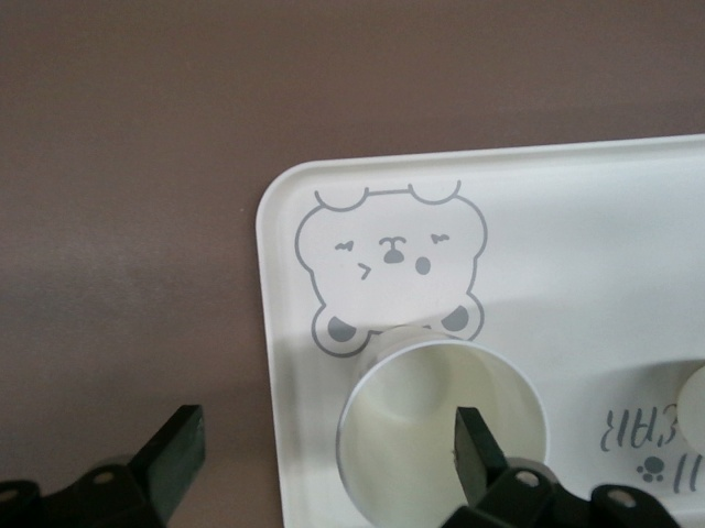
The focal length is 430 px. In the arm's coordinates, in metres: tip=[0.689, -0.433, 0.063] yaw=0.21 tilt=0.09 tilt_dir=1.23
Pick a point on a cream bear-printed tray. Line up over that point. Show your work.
Cream bear-printed tray: pixel (556, 257)
Going straight down, the gripper lands at: (331, 381)
Gap right in the picture ≈ 0.125 m
Gap up in the picture ≈ 0.064 m
Picture right, in the arm's axes = (cos(yaw), sin(yaw)) = (cos(0.21), sin(0.21)) = (0.978, 0.208)
Picture up, in the arm's axes = (-sin(yaw), cos(yaw)) = (-0.208, 0.978)
Move = gap right × picture right + gap up × picture up = 0.125 × (0.978, 0.208) + 0.064 × (-0.208, 0.978) = (0.109, 0.089) m
Target = tip + move = (0.689, -0.433) + (0.109, 0.089) = (0.798, -0.344) m
Distance to move = √(0.109² + 0.089²) = 0.141 m
Lined up before the move (within 0.02 m)? 0.141 ≥ 0.02, so no
